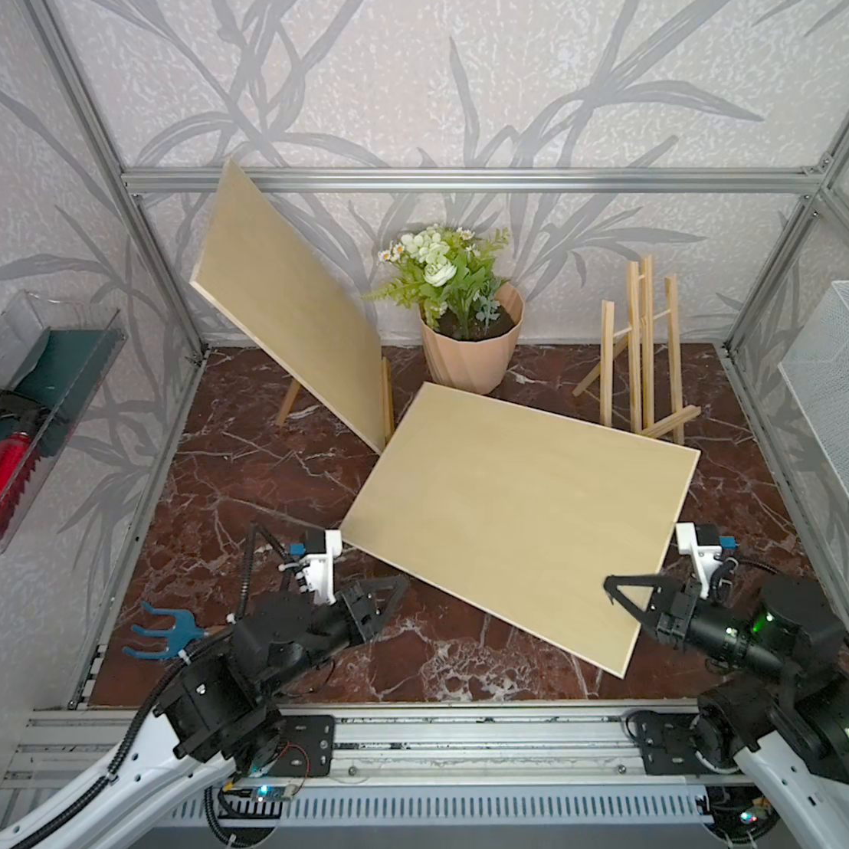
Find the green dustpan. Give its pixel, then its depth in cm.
(57, 385), 72.6 cm
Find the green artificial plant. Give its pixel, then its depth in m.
(454, 275), 0.932 m
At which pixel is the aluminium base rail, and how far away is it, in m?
(398, 780), 0.733 m
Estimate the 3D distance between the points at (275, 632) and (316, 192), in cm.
74.8
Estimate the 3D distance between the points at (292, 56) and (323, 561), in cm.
72.3
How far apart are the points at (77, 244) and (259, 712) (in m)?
0.743
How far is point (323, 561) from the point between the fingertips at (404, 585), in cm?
11.7
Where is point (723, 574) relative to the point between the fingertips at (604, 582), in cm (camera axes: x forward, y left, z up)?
-3.8, -12.4, 2.2
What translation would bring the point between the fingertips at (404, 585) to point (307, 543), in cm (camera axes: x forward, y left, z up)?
-4.7, 11.7, 6.8
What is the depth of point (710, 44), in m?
0.826
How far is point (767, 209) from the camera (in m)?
1.027
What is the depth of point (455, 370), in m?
1.044
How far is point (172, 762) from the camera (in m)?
0.530
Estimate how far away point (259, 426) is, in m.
1.093
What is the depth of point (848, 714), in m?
0.515
